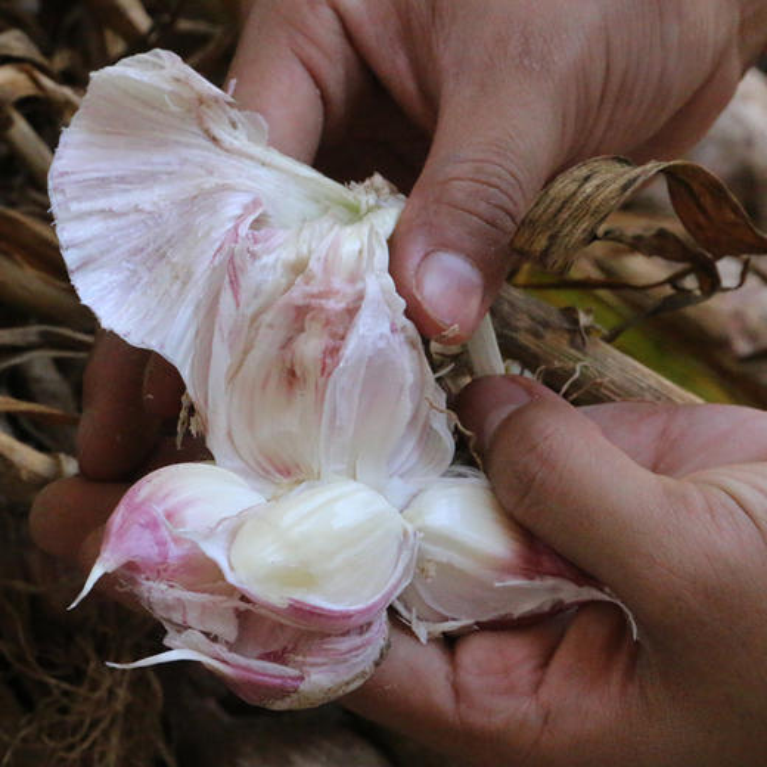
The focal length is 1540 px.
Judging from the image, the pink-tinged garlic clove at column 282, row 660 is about 0.05 metres long.
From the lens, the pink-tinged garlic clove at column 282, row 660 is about 0.29 metres away.
